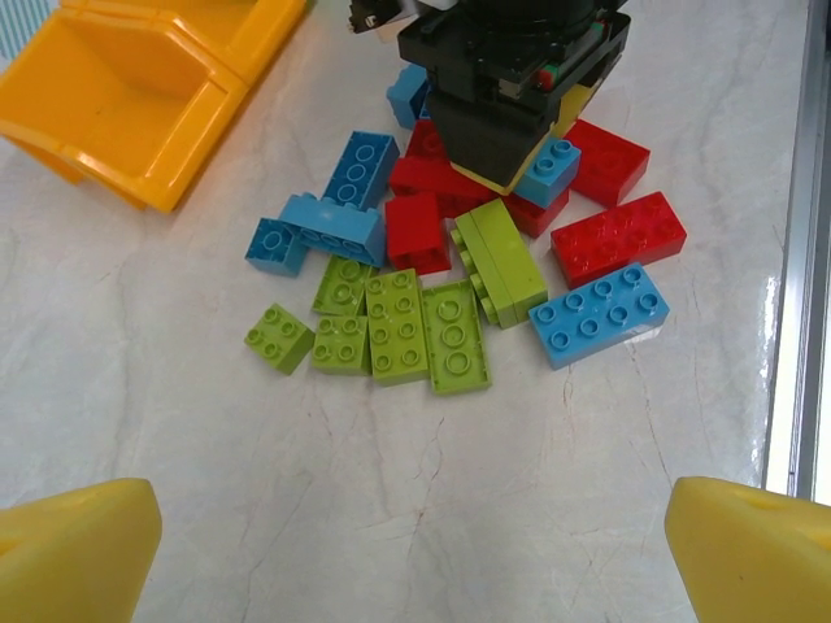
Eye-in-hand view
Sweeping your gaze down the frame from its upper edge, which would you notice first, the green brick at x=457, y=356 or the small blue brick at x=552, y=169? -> the small blue brick
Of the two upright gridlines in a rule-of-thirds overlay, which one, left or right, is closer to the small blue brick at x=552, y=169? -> right
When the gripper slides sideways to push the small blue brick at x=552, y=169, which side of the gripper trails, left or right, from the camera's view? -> left
